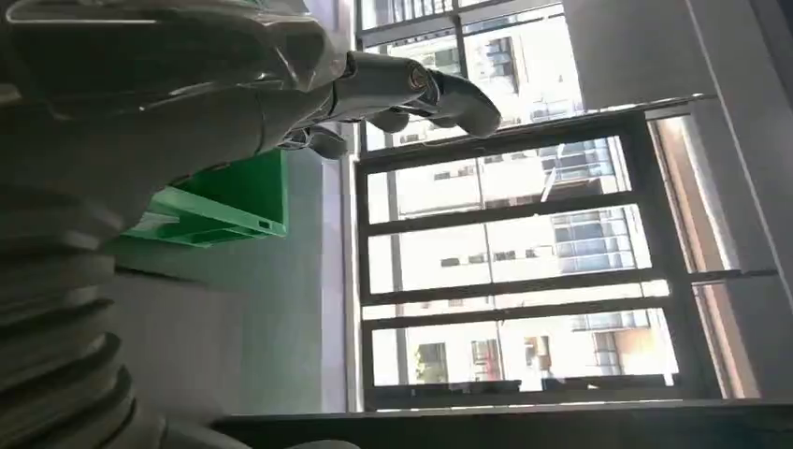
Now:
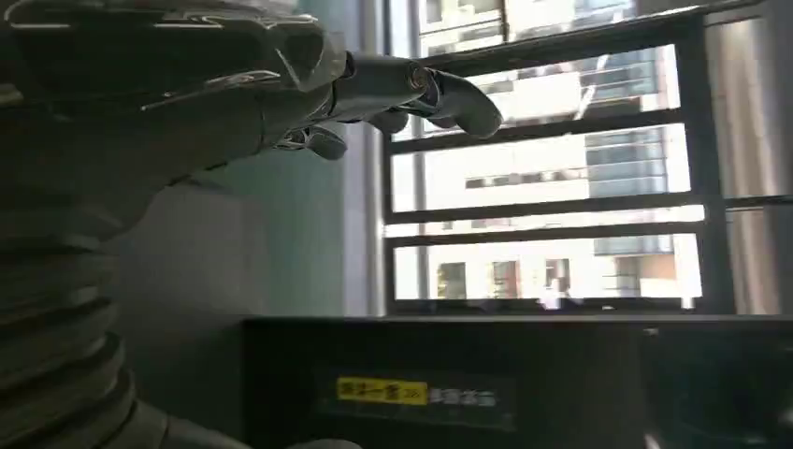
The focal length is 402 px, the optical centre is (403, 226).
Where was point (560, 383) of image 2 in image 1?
out of view
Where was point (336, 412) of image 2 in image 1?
out of view
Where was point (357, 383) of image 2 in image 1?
out of view
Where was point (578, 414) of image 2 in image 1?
out of view
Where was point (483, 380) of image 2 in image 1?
out of view
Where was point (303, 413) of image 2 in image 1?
out of view
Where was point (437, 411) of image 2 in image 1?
out of view
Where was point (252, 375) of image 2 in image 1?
out of view
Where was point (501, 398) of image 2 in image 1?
out of view
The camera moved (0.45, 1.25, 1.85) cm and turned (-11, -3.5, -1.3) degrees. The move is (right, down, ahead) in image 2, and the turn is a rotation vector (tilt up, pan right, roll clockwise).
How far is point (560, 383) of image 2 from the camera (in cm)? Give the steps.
Match in image 1: out of view, so can't triangulate
Depth ≈ 34.8 cm
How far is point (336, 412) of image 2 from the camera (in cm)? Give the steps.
Match in image 1: out of view, so can't triangulate
Depth ≈ 40.9 cm
